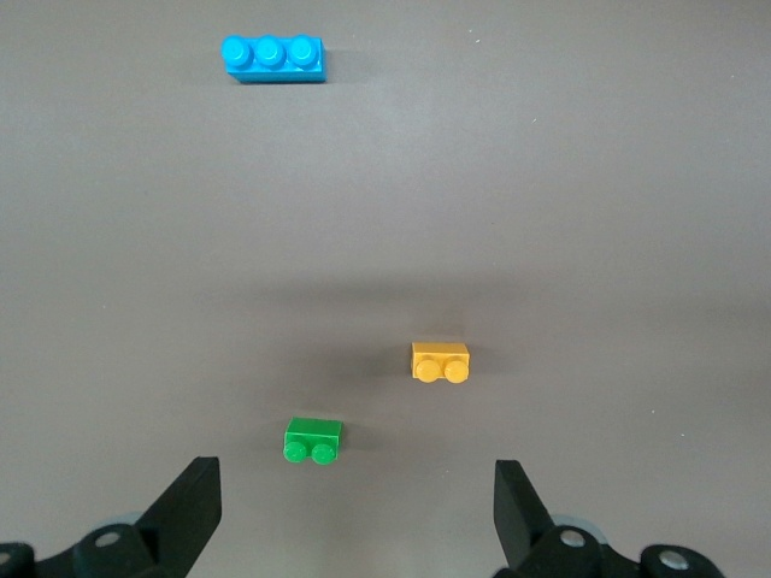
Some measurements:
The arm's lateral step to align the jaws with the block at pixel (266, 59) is 108 mm left.
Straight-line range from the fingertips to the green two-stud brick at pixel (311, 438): 401 mm.
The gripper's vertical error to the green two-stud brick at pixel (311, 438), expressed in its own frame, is 139 mm down.
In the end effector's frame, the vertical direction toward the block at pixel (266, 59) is up.
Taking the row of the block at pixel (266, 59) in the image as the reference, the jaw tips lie below it.
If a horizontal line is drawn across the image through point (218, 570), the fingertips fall above it.
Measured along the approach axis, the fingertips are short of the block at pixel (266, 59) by 307 mm.
